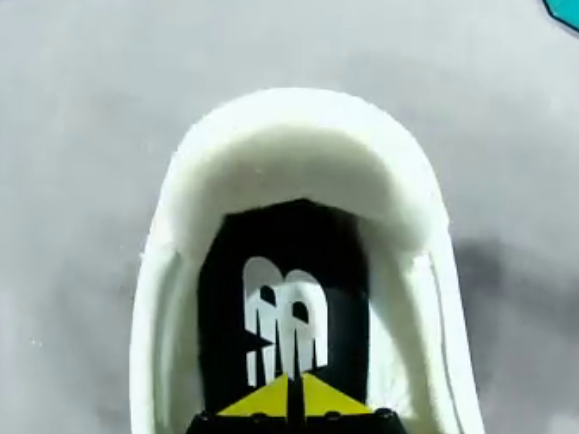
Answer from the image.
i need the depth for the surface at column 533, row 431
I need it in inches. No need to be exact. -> 6 in.
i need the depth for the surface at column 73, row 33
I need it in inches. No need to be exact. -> 7 in.
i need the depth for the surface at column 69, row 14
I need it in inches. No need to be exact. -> 7 in.
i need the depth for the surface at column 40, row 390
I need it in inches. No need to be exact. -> 6 in.
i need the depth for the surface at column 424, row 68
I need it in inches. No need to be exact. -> 8 in.
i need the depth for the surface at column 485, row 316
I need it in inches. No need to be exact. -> 6 in.
